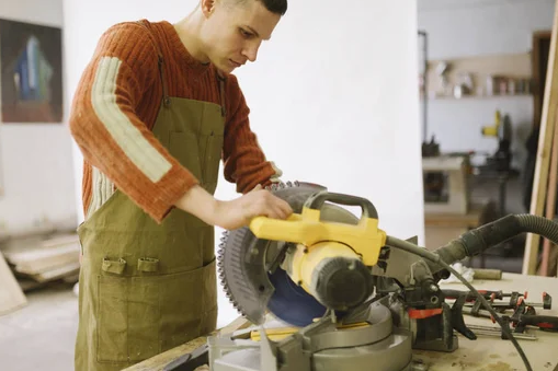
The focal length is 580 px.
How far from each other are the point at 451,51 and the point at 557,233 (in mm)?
5620

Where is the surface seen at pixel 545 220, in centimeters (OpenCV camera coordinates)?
(55, 7, 119)

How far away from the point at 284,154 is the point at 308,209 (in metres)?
1.97

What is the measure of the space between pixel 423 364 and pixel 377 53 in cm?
176

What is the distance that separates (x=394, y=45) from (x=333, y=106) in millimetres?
405

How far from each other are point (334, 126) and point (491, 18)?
428 centimetres

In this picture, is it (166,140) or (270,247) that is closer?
(270,247)

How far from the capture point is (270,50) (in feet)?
9.45

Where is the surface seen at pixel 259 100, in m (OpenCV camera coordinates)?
(-0.10, -0.44, 2.96)

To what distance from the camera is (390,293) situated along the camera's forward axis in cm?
112

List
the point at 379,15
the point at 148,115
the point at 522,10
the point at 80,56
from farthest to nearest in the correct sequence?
the point at 522,10 > the point at 80,56 > the point at 379,15 > the point at 148,115

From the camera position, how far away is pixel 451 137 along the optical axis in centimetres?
652

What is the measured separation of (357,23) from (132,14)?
139 centimetres

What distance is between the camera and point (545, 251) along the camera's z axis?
114 inches

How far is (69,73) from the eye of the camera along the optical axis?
3.59 metres

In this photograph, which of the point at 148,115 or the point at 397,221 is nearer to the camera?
the point at 148,115

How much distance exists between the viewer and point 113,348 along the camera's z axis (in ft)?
4.47

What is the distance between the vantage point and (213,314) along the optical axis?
1538 millimetres

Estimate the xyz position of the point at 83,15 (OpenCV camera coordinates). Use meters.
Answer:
(-1.16, -1.01, 3.44)

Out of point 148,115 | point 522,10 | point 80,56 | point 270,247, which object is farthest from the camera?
point 522,10

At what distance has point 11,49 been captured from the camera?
452 cm

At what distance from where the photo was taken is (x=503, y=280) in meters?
1.73
